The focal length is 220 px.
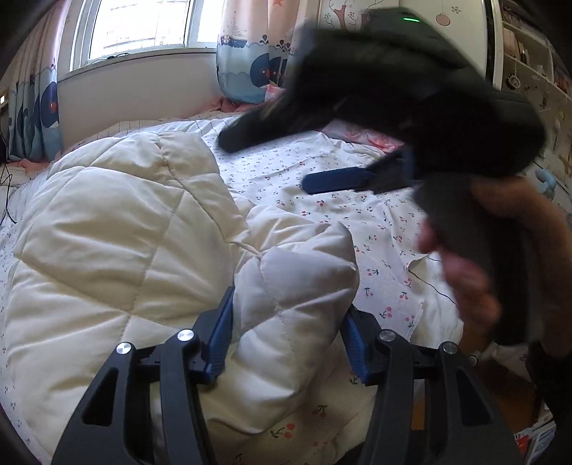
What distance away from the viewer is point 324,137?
721 mm

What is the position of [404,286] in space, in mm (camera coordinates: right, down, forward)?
(136, 53, 226)

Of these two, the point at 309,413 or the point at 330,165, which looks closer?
the point at 309,413

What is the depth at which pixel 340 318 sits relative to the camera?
0.102 meters

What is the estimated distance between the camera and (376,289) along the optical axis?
22.1 cm

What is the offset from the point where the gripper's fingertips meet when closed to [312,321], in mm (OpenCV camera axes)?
(12, 2, -36)

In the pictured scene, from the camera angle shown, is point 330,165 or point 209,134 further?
point 209,134

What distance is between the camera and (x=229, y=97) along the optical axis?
1.020 metres

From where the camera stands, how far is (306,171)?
1.597 ft

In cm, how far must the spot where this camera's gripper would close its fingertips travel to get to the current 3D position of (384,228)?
24.0

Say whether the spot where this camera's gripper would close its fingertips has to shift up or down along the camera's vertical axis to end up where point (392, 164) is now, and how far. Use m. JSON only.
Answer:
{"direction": "up", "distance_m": 0.084}

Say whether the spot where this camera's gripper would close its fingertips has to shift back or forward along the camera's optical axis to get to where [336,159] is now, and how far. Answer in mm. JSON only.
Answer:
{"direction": "forward", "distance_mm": 439}

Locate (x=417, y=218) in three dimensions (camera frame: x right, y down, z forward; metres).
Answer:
(0.231, -0.038, 0.340)

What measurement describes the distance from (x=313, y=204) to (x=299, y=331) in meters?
0.294

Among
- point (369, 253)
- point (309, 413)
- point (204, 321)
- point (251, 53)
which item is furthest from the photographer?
point (251, 53)

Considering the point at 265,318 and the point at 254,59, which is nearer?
the point at 265,318

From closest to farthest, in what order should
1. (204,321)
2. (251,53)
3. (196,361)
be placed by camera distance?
(196,361)
(204,321)
(251,53)

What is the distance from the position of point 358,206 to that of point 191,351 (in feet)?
1.144

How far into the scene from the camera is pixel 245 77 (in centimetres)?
97.1

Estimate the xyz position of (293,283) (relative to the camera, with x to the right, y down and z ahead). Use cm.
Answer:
(0.3, 2.0, 10.1)

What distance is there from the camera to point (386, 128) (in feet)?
0.184

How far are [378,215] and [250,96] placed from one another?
107.6 cm

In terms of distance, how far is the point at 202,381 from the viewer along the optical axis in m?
0.065

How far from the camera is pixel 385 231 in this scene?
30.4 cm

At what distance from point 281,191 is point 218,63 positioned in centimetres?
105.1

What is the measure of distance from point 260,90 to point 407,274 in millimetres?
1247

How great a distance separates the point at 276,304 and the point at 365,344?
0.044 metres
